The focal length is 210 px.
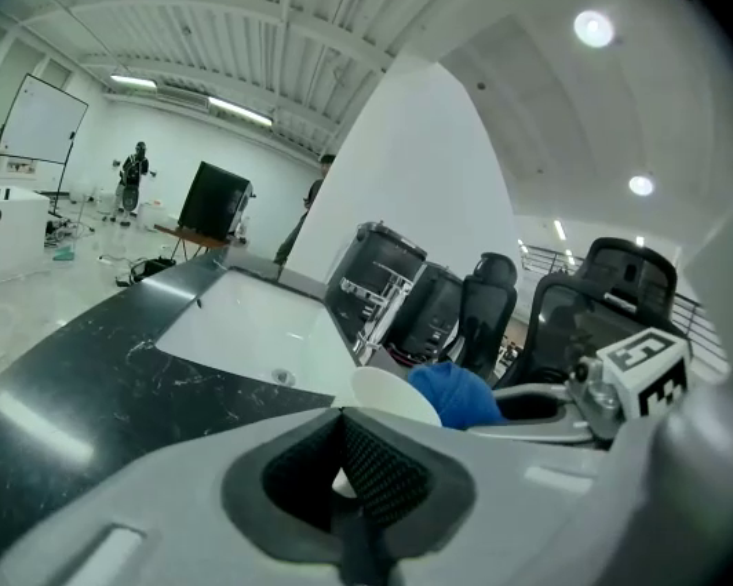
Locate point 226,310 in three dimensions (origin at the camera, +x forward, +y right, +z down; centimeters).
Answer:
(42.5, -33.0, 3.9)

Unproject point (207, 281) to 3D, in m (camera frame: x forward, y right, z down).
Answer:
(0.354, -0.323, -0.028)

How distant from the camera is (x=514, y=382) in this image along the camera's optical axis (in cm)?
63.3

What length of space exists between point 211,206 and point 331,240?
0.933m

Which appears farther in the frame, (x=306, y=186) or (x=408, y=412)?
(x=306, y=186)

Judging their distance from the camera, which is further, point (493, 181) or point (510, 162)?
point (510, 162)

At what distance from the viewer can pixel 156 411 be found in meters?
0.093

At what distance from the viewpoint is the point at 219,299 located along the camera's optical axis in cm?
41.3

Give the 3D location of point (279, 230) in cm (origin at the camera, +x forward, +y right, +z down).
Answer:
(411.7, -183.2, -135.1)

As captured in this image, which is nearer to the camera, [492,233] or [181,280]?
[181,280]

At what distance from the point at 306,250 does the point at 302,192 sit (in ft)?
11.993

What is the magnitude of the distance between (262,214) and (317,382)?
440.5cm

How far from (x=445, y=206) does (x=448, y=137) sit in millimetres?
870

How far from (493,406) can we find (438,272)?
2032 millimetres

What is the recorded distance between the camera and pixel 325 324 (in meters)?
0.556

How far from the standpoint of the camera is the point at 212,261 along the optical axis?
0.473 metres

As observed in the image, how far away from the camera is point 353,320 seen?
1.975 feet

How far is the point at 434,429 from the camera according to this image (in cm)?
7.7

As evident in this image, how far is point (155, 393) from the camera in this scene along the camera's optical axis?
10.4cm

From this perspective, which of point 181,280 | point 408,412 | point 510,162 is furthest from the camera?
point 510,162

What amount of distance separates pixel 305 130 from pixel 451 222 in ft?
10.599

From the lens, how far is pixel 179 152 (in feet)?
8.868

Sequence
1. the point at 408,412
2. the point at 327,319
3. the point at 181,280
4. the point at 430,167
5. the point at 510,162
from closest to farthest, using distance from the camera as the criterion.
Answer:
the point at 408,412, the point at 181,280, the point at 327,319, the point at 430,167, the point at 510,162
